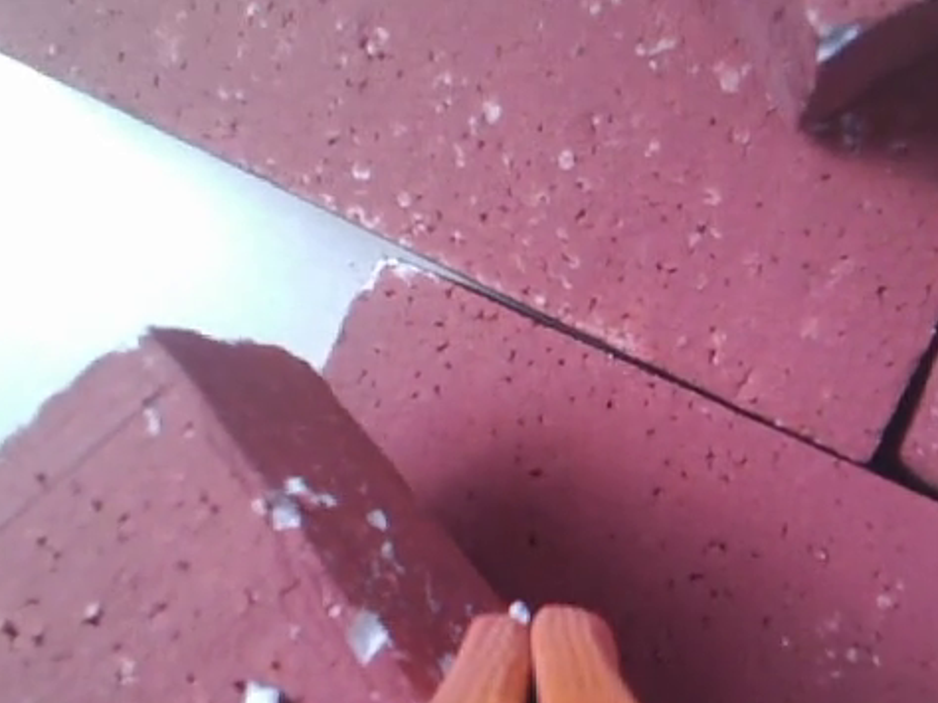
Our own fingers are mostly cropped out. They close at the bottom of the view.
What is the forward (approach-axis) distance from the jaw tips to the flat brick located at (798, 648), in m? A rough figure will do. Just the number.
0.07
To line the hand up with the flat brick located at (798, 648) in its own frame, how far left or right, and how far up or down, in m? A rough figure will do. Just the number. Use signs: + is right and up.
0.05, -0.04
